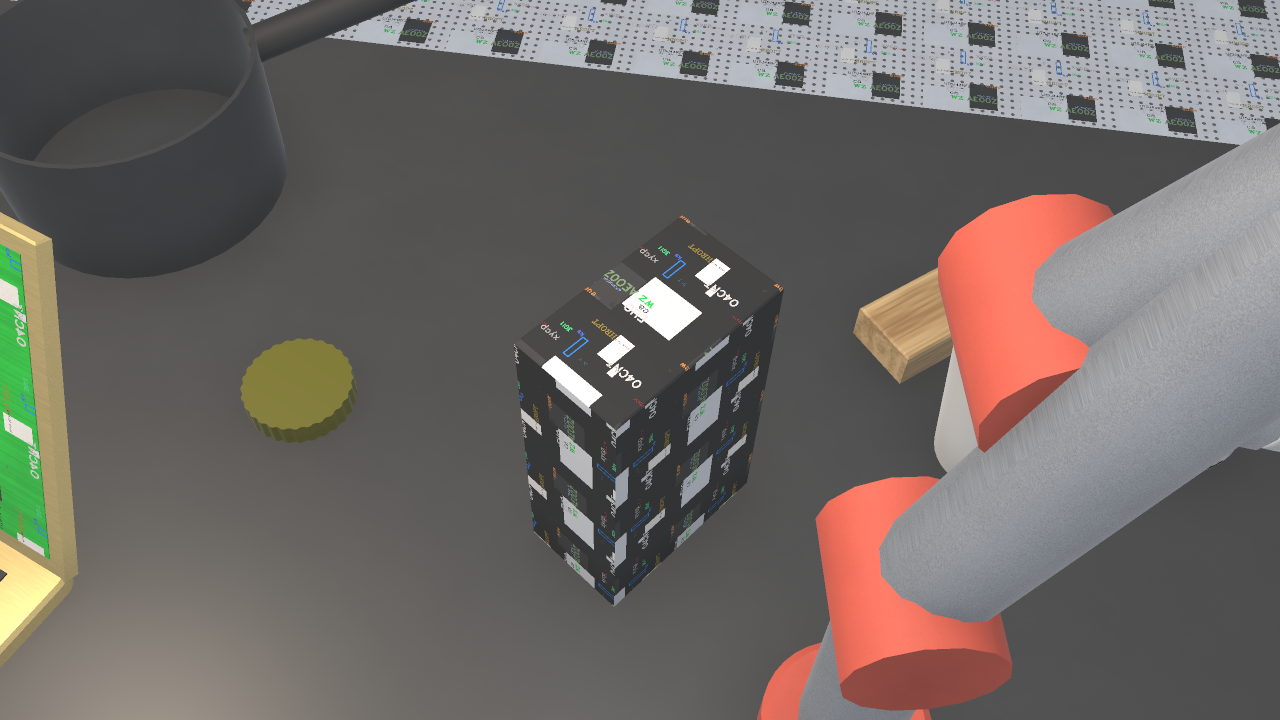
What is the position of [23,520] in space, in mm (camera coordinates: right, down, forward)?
(-300, 78, 581)

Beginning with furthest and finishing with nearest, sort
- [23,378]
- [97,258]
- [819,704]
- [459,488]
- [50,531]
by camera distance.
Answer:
[97,258] → [459,488] → [50,531] → [23,378] → [819,704]

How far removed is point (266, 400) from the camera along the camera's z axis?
2.137 feet

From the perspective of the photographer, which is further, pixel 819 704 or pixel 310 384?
pixel 310 384

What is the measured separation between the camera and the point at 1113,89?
2231 mm

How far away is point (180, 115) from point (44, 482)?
0.322 meters

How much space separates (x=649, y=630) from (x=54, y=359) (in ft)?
0.989

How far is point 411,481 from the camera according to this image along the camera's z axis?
2.100 ft

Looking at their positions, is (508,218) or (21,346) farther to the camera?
(508,218)

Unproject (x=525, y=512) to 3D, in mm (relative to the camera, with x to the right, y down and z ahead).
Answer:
(-60, 81, 631)

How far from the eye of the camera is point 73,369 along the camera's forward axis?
677mm

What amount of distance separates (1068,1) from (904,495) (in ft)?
7.342

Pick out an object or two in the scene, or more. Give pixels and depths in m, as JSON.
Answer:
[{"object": "box", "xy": [645, 403], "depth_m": 0.472}]

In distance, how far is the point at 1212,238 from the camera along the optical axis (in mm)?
287

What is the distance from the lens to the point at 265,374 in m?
0.661

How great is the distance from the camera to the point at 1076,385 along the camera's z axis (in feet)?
1.069

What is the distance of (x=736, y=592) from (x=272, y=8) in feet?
6.660

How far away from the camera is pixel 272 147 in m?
0.735
